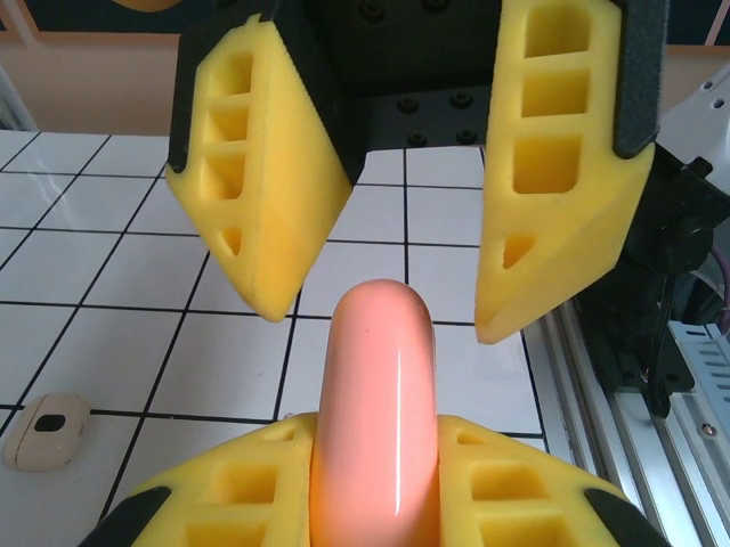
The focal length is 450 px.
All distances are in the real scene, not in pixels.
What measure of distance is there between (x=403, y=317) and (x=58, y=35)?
723 millimetres

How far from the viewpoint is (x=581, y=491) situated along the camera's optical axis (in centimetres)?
6.2

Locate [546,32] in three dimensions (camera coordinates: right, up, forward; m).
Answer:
(0.034, 0.045, 0.082)

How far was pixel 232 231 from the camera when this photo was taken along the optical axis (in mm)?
95

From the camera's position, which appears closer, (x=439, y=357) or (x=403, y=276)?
(x=439, y=357)

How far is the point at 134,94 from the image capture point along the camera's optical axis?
0.64 meters

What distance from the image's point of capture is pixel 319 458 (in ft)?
0.23

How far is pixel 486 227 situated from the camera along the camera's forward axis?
0.08 metres

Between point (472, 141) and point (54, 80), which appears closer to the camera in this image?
point (472, 141)

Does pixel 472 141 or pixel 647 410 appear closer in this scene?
pixel 472 141

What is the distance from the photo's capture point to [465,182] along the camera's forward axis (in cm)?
54.0

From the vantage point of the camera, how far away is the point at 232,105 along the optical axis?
98 millimetres

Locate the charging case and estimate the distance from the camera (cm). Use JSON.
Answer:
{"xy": [48, 433], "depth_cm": 30.6}

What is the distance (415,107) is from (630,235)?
0.843 feet

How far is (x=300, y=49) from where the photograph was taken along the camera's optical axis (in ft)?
0.35

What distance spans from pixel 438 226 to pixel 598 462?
0.27m

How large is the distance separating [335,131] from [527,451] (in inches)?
3.84

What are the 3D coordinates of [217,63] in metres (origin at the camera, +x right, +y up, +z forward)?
(-0.033, 0.048, 0.101)
